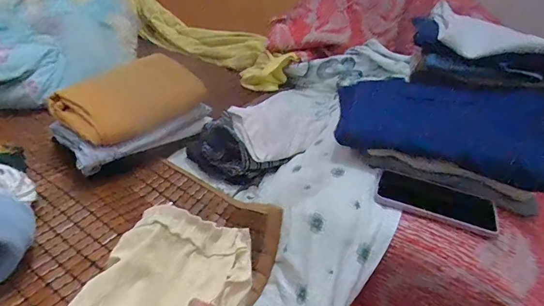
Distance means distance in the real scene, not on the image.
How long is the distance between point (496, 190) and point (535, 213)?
0.215 feet

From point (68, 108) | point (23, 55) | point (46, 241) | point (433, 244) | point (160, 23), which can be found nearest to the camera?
point (433, 244)

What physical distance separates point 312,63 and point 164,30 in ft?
1.918

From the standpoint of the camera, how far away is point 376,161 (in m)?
0.587

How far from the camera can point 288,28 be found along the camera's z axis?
43.89 inches

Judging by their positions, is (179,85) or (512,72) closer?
(512,72)

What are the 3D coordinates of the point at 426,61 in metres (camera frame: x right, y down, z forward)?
(0.270, -0.160, 0.669)

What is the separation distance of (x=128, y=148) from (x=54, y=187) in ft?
0.445

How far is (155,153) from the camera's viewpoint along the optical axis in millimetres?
742

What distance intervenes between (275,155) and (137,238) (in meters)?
0.275

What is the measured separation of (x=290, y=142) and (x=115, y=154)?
12.07 inches

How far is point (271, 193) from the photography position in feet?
2.010

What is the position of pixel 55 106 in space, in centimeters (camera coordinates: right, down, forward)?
(-38.2, -8.1, 67.2)

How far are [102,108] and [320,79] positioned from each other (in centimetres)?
57.3

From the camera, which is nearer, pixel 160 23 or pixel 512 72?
pixel 512 72

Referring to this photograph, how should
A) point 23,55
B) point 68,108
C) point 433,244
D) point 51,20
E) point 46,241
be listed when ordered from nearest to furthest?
point 433,244 < point 46,241 < point 68,108 < point 23,55 < point 51,20

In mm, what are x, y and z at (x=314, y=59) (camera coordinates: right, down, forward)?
(116, -252, 1030)

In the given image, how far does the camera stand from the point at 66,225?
586 mm

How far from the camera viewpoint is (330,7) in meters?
1.023

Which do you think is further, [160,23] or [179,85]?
[160,23]

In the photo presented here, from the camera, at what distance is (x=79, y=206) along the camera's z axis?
617mm

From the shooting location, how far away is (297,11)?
3.536 ft

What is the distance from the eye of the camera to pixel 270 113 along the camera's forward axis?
27.90 inches
